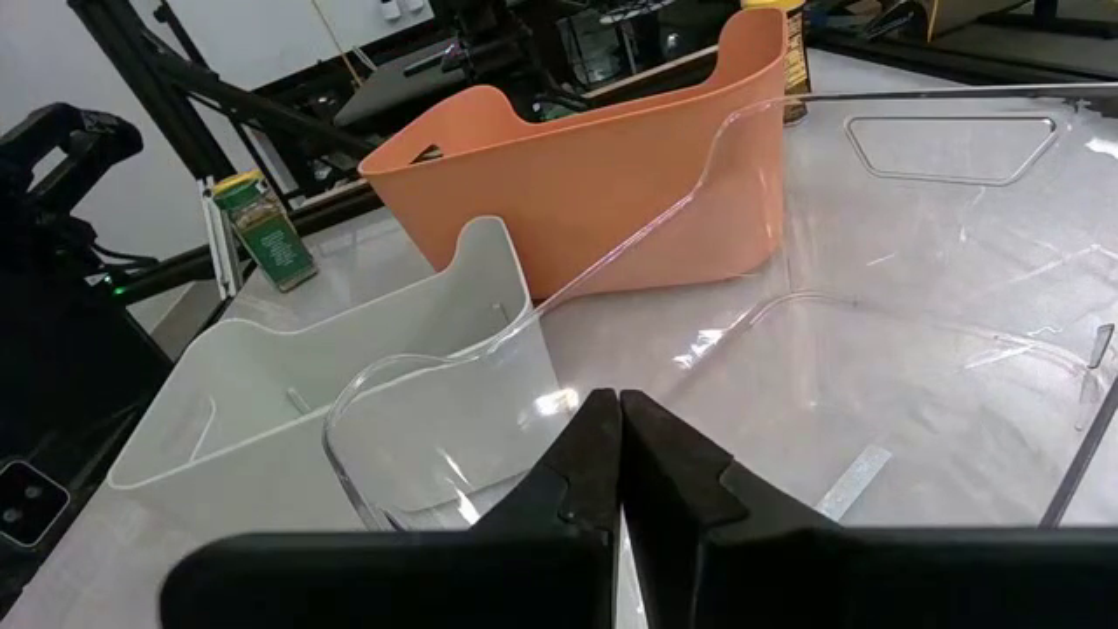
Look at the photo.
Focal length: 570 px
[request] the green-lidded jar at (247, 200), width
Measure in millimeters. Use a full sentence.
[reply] The green-lidded jar at (247, 200) has a width of 48 mm.
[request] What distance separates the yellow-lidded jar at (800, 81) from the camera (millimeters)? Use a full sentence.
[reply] The range from the camera to the yellow-lidded jar at (800, 81) is 495 mm.
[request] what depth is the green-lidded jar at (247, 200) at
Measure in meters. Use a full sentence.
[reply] Seen from the camera, the green-lidded jar at (247, 200) lies at a depth of 0.549 m.
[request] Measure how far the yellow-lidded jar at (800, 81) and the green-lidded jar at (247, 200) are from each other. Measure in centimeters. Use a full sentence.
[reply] The Euclidean distance from the yellow-lidded jar at (800, 81) to the green-lidded jar at (247, 200) measures 53.0 cm.
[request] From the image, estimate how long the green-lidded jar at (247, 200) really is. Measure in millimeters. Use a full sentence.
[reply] The true length of the green-lidded jar at (247, 200), not its pixel size, is 121 mm.
